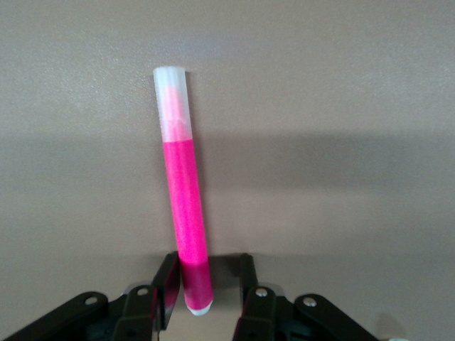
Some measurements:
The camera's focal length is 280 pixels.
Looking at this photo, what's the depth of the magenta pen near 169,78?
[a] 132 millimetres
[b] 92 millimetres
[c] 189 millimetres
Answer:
a
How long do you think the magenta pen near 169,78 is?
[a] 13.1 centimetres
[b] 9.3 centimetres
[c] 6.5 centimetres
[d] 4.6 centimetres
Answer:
a
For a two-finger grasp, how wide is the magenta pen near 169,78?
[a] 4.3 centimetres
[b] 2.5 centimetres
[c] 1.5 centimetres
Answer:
c
